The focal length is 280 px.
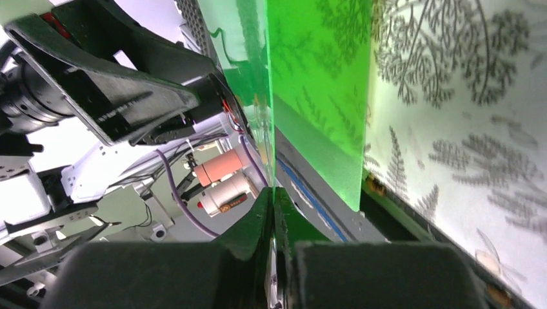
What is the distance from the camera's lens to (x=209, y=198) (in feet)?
2.894

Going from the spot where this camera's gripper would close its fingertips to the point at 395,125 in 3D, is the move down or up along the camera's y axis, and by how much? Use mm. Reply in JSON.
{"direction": "up", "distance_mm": 31}

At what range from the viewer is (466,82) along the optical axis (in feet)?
0.243

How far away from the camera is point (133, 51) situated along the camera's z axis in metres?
0.263

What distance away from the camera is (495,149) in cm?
7.5

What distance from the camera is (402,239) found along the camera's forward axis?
0.152 m

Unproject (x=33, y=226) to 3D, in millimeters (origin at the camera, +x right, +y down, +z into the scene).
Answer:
(-394, 111, 447)

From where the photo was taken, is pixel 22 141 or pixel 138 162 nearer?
pixel 22 141

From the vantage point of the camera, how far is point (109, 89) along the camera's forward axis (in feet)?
0.704

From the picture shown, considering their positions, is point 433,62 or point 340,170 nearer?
point 433,62

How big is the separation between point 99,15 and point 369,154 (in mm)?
262

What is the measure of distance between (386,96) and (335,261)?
0.089 metres

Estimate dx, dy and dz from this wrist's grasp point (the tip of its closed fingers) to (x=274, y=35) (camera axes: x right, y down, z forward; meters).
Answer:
(0.000, -0.093, 0.021)

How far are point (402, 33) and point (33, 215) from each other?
56.6 cm

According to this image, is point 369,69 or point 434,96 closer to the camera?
point 434,96

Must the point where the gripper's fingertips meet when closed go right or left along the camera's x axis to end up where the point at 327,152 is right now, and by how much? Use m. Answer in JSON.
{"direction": "right", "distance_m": 0.034}

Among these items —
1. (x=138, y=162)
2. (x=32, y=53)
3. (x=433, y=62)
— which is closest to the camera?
(x=433, y=62)

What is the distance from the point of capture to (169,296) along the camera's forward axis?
1.20 inches

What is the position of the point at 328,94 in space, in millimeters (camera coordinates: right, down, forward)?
(27, -33, 146)

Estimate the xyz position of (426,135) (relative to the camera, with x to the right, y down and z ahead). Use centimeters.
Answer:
(5.2, -0.8, 9.6)

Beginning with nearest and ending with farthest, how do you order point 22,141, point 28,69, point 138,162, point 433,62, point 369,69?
point 433,62 → point 369,69 → point 28,69 → point 22,141 → point 138,162

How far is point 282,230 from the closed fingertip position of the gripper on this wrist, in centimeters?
6.2

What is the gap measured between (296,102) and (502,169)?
132 millimetres

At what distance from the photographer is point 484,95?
0.233 feet

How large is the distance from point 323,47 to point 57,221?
0.546 meters

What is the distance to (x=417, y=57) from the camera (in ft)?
0.278

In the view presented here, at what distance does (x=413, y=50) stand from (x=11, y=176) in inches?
15.83
